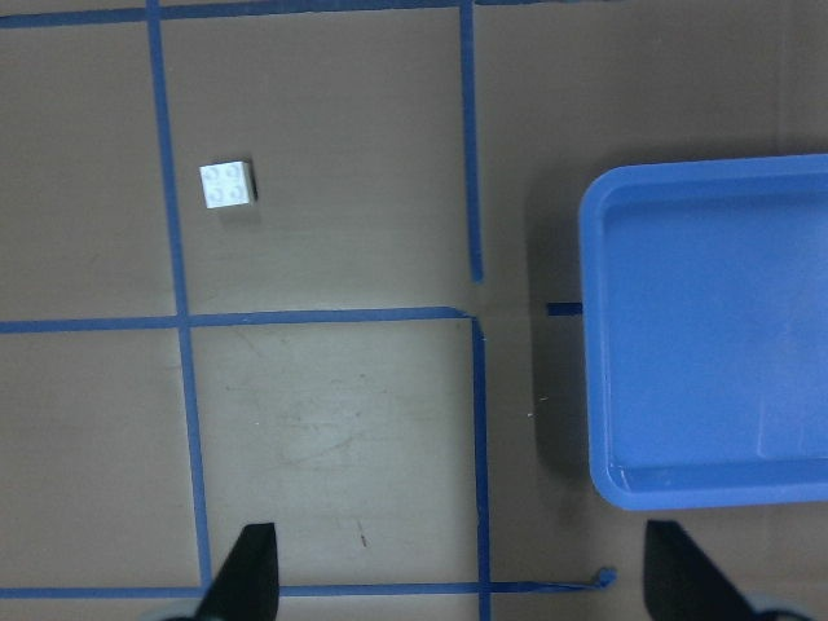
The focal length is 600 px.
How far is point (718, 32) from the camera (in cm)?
45.5
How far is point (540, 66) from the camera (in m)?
0.461
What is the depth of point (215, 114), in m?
0.471
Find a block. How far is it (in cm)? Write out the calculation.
Location: (225, 181)
Edge pixels: (204, 188), (251, 181)
Span in the image = √((251 − 204)² + (188 − 181)²) = 48 px
Real span ≈ 3.7 cm
Distance from the camera = focal length × real span ÷ span in the image = 600 × 3.7 ÷ 48 = 46.2 cm
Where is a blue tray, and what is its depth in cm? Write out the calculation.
Location: (705, 252)
Edge pixels: (702, 162), (716, 505)
Span in the image = √((716 − 702)² + (505 − 162)²) = 343 px
Real span ≈ 26.1 cm
Distance from the camera = focal length × real span ÷ span in the image = 600 × 26.1 ÷ 343 = 45.7 cm
